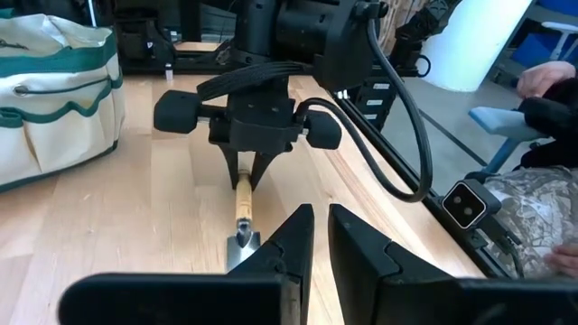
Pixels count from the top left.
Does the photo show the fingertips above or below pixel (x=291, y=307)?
above
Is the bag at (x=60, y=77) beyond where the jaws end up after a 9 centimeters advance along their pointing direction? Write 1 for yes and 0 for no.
1
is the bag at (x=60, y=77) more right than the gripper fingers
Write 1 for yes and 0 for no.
0
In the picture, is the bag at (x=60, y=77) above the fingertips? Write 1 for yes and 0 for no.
1
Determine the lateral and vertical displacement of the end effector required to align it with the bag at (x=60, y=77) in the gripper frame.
left 21.7 centimeters, then up 4.2 centimeters
